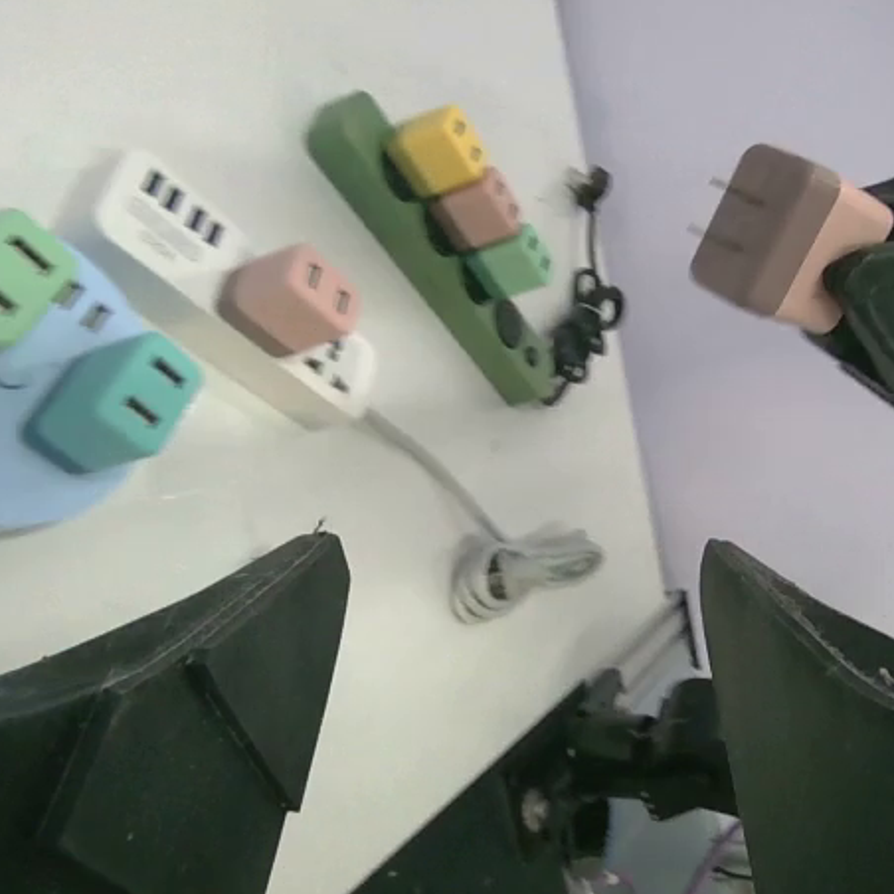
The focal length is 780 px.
What's the 3D distance the white power strip at (145,224) to the teal plug at (113,408)?
A: 107 mm
B: 65 mm
A
I'd like to know the width of the teal plug at (113,408).
A: 17 mm
B: 31 mm
C: 56 mm
D: 9 mm
C
How far does the white power strip at (145,224) lie from the point of view of this shot?
A: 2488 mm
B: 307 mm
C: 617 mm
D: 1239 mm
B
